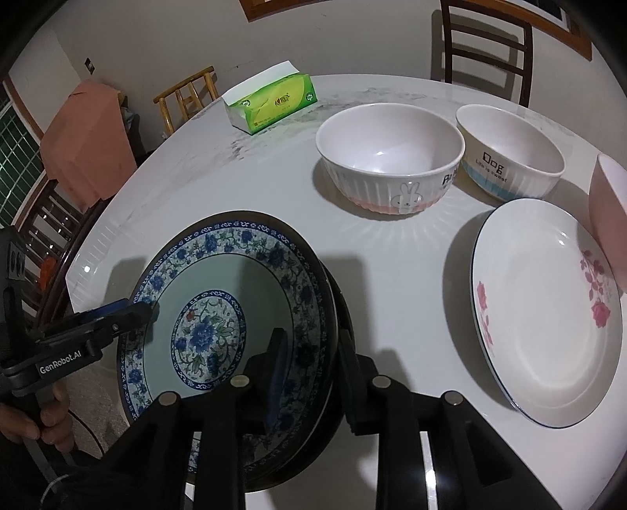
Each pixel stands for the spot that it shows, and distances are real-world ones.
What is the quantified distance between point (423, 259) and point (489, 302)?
5.9cm

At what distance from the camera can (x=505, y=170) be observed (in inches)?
4.81

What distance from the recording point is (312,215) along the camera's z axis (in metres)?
0.209

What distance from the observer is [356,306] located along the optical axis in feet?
0.523

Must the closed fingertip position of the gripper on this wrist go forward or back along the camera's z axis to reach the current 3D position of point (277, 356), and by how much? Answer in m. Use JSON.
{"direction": "back", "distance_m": 0.034}

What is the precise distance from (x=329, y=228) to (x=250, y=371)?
0.140 meters

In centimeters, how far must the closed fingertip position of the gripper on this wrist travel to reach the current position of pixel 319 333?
1.3

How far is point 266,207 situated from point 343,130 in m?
0.104

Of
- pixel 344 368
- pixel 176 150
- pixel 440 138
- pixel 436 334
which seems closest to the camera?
pixel 344 368

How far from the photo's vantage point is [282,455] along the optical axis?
0.090 metres

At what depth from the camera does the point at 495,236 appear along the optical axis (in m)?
0.130

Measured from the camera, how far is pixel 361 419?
0.215 ft

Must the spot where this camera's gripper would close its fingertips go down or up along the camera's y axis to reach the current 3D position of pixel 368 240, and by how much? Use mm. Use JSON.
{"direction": "up", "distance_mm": 60}

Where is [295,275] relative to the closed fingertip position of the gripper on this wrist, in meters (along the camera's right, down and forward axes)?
(-0.009, -0.034, 0.013)

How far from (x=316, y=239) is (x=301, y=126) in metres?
0.215

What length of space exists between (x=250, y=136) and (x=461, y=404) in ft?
1.305

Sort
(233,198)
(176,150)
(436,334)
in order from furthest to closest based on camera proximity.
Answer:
(176,150)
(233,198)
(436,334)

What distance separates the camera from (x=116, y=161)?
1359 millimetres

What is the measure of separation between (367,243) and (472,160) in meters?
0.116

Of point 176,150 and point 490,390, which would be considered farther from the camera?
point 176,150

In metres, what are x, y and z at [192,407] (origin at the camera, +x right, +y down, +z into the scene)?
(-0.041, 0.047, 0.067)

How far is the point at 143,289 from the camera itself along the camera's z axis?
184mm

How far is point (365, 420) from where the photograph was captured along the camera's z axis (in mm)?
65

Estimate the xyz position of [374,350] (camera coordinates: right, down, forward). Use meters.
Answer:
(0.041, 0.050, 0.142)

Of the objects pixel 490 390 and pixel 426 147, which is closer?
pixel 490 390

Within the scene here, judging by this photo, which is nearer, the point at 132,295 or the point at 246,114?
the point at 132,295

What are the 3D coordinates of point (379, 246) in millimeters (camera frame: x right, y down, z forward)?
(53, -19, 177)
